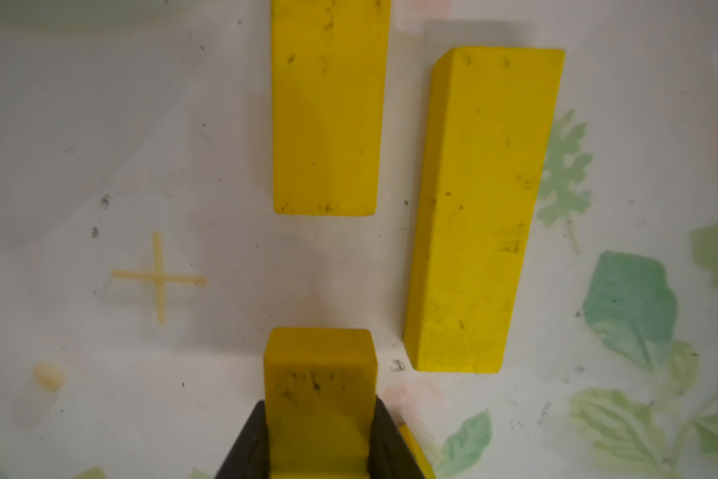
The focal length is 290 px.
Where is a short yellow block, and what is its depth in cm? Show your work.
Location: (320, 364)
Opposite edges: (267, 424), (371, 424)
Apparent size = 371 − 267 = 104 px
Actual size ≈ 2.9 cm
Distance from the camera = focal length × actual size / apparent size = 290 × 2.9 / 104 = 8.1 cm
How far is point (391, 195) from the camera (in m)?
0.096
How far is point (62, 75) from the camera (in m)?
0.088
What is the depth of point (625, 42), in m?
0.086
